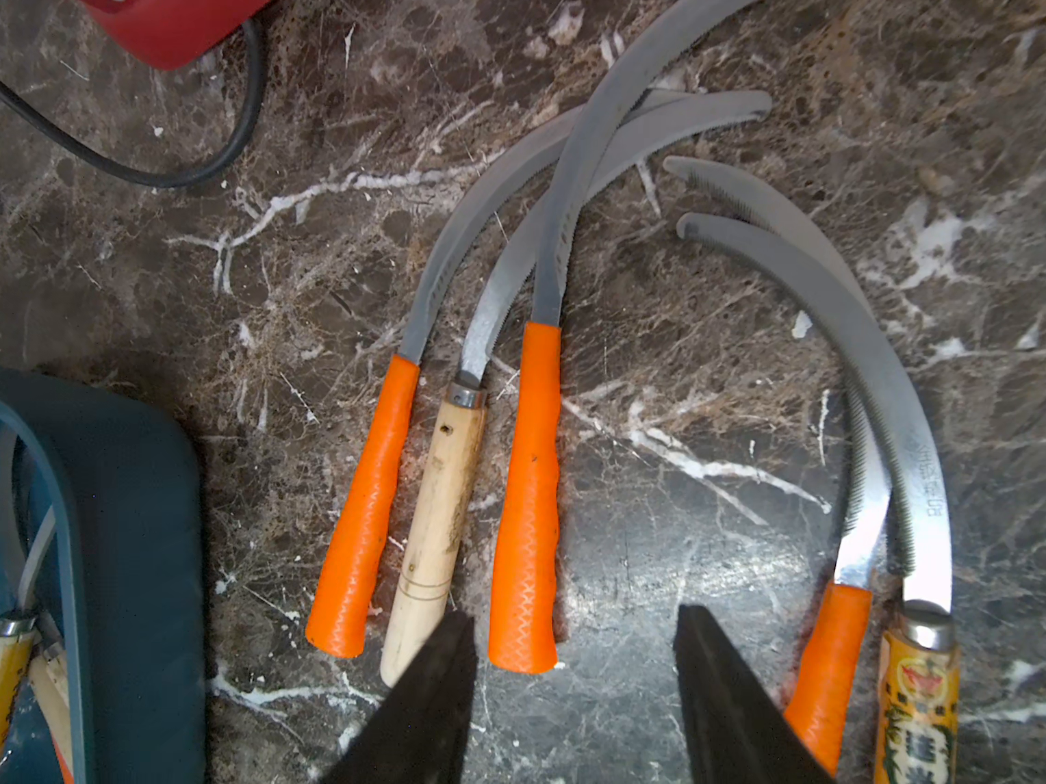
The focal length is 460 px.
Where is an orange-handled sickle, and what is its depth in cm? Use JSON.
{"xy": [338, 617], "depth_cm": 22.8}
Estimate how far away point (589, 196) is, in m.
0.189
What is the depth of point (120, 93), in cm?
26.6
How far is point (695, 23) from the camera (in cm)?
17.2
